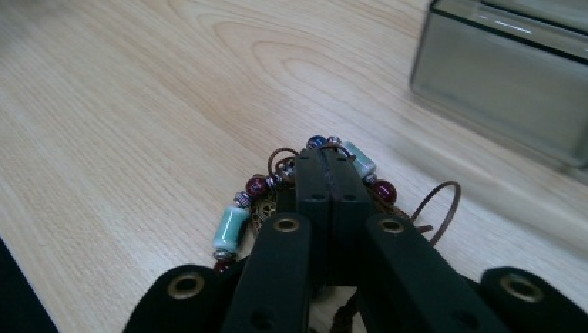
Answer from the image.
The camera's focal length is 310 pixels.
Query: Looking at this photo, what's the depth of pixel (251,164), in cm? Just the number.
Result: 12.6
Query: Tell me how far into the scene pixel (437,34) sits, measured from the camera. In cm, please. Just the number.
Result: 9.1
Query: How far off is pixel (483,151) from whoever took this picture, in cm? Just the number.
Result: 11.5
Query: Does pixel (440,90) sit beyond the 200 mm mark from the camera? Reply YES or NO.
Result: NO
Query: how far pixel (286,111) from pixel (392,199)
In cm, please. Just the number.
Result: 6.3
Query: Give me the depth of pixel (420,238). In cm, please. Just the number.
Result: 6.6
